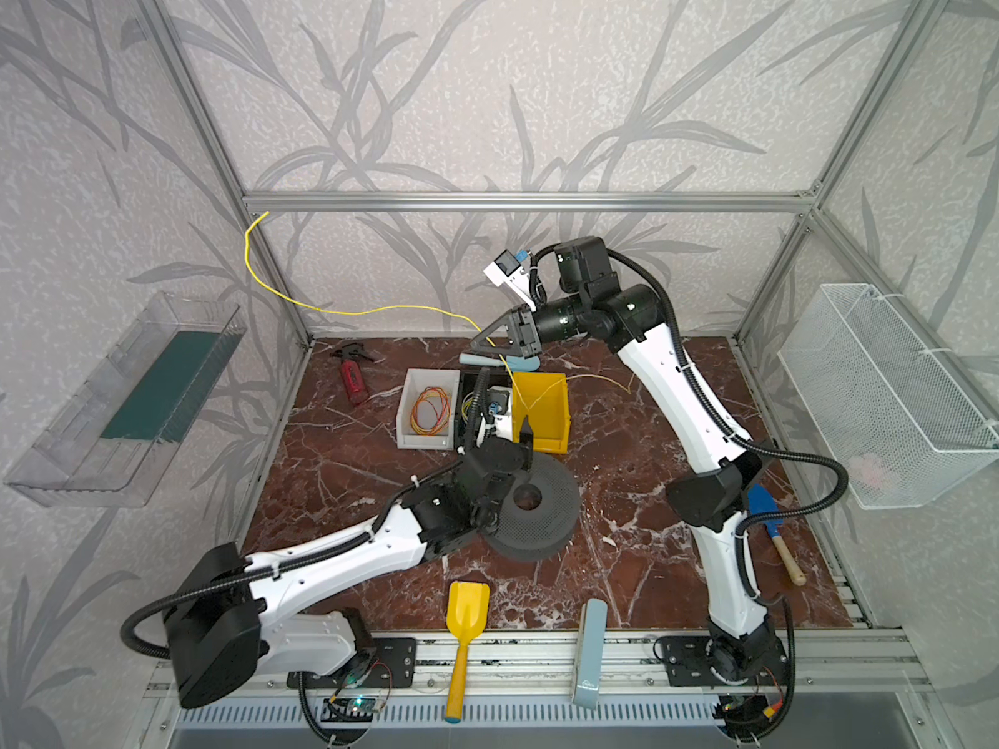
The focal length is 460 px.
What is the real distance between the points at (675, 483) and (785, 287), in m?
0.783
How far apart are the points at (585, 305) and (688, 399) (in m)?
0.172
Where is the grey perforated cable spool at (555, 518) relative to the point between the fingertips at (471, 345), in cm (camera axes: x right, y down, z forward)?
14.3, 30.9, 16.6
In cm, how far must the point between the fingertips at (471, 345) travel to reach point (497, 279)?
10.5
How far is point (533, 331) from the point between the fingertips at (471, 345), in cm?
10.8
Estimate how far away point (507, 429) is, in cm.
65.6
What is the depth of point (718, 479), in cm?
51.0
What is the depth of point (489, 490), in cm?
56.4
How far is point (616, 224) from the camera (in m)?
1.039
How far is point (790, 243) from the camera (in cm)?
103.4
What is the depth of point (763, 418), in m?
1.094
